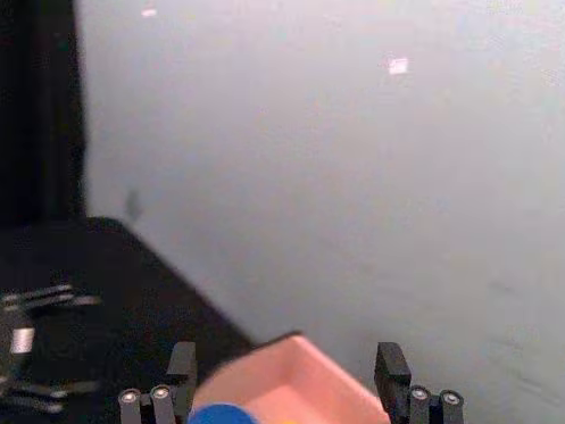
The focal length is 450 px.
Of the point at (47, 41) and the point at (564, 325), the one nearer the lens is the point at (564, 325).
The distance between the camera and the point at (97, 41) comes out to 81.9 centimetres.
Relative to the camera, the point at (564, 72) sits at a depth of 29.1 centimetres.
